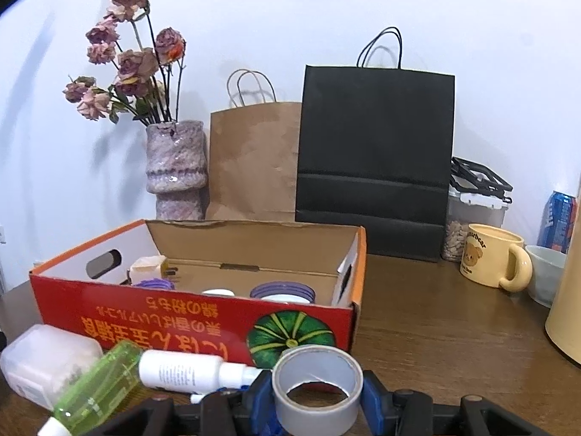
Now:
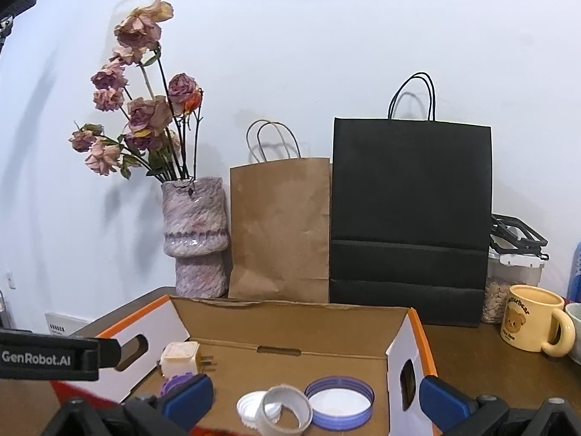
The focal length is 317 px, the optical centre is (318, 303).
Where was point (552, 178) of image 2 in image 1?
[523, 131]
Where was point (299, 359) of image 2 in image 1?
[257, 273]
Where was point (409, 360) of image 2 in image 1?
[350, 266]
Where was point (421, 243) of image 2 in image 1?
[381, 178]
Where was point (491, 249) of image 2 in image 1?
[451, 187]
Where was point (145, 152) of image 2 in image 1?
[132, 99]
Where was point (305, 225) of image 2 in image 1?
[276, 161]
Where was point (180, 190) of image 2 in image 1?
[163, 132]
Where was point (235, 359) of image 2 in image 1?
[198, 273]
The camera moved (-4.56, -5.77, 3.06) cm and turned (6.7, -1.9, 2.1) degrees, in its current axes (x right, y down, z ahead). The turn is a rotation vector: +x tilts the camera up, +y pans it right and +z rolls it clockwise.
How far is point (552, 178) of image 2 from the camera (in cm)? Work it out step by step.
In image 1: (523, 131)
Lens distortion: too large to triangulate
Estimated depth: about 46.3 cm
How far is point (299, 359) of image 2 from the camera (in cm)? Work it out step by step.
In image 1: (257, 273)
Lens distortion: small
Corrected for the turn = (257, 273) rotated by (-6.7, 1.9, -2.1) degrees = (268, 312)
Shift in y = 312 - 359 = -47 px
Pixels from centre = 312 - 303 = 9 px
Depth = (focal length * move down - pixels from centre * move ahead) / shift = (317 * (-5.77) - 9 * 3.06) / (-47) = (-1829.09 - 27.54) / (-47) = -1856.63 / (-47) = 39.5 cm
